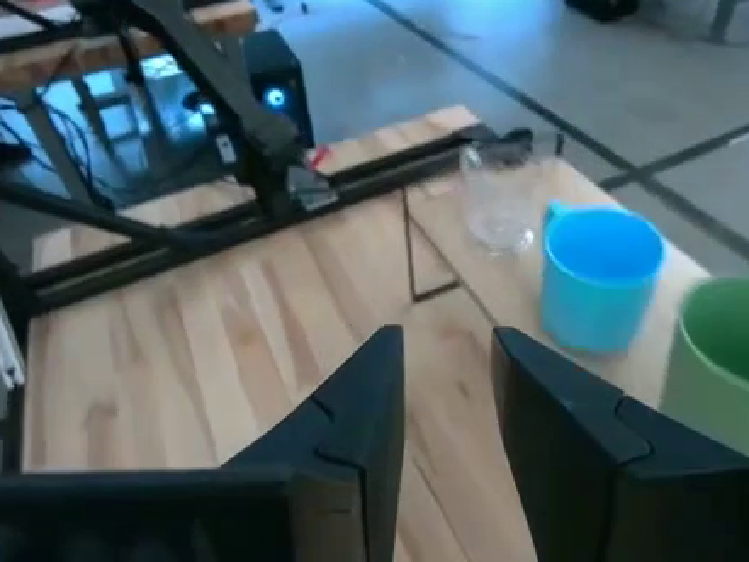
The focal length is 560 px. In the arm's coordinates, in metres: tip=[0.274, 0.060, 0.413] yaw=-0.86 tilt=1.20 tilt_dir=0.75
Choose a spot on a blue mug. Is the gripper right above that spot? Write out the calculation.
Blue mug: at (602, 241)
Spot straight below the gripper: below the image
Offset right in the image ≈ 0.122 m
Offset up in the image ≈ 0.264 m
Image right, in the arm's axes = (cos(yaw), sin(yaw)) = (cos(-0.86), sin(-0.86)) = (0.652, -0.758)
Image up, in the arm's axes = (-sin(yaw), cos(yaw)) = (0.758, 0.652)
Move = offset right × image right + offset up × image up = 0.122 × (0.652, -0.758) + 0.264 × (0.758, 0.652) = (0.280, 0.080) m
Goal = tip + move = (0.274, 0.060) + (0.280, 0.080) = (0.554, 0.140) m
Distance to move = √(0.280² + 0.080²) = 0.291 m
Lined up (within 0.02 m)? 0.291 ≥ 0.02, so no
